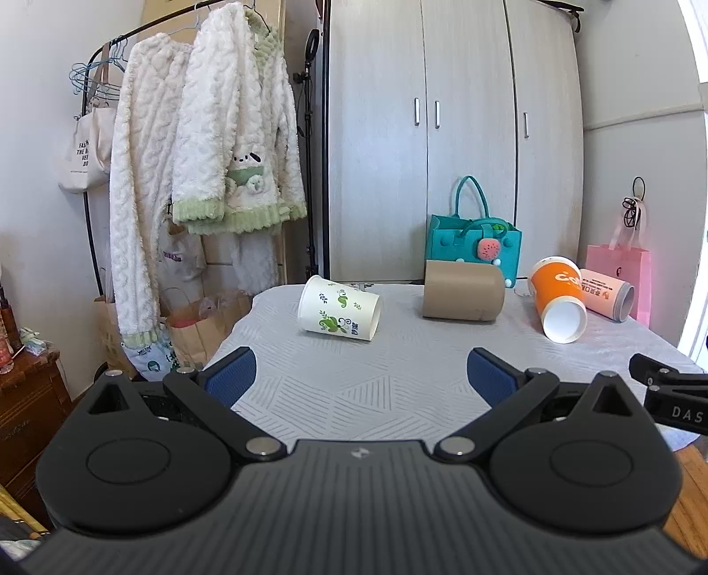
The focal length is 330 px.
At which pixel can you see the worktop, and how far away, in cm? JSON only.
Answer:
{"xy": [398, 398], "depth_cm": 26.3}

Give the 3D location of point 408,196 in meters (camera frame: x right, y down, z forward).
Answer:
(0.165, -0.264, 1.073)

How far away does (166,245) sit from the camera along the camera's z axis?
41.85 inches

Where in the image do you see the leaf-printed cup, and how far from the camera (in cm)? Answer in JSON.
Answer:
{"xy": [339, 307], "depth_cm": 34.5}

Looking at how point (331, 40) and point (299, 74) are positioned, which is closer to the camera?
point (331, 40)

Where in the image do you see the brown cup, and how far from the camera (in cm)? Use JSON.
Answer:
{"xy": [463, 295], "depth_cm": 38.6}

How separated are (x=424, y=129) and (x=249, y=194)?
0.623 m

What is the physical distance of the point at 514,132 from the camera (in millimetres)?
1025

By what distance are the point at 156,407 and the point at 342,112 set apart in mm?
1065

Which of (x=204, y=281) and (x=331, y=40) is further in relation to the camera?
(x=204, y=281)

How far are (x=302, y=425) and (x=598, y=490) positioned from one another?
8.67 inches

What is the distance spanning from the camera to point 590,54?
86.4cm

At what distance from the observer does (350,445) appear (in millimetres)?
62

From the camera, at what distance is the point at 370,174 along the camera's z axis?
3.428 feet

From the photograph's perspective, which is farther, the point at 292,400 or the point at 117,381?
the point at 292,400

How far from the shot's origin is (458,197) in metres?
1.047

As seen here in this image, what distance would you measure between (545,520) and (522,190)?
1.250m

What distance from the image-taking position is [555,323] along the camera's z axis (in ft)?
1.125

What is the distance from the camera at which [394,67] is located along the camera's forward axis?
94.2 centimetres

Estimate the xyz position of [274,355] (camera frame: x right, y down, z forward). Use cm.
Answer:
(-8.7, 8.2, 32.4)
